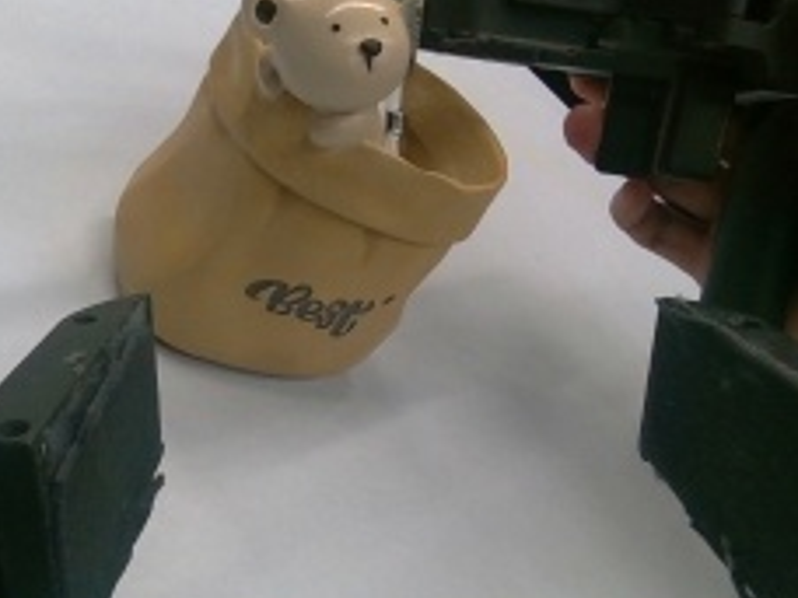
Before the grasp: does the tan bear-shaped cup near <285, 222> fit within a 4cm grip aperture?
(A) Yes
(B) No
B
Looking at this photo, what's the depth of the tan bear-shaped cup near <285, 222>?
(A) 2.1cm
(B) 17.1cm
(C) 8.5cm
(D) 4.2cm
B
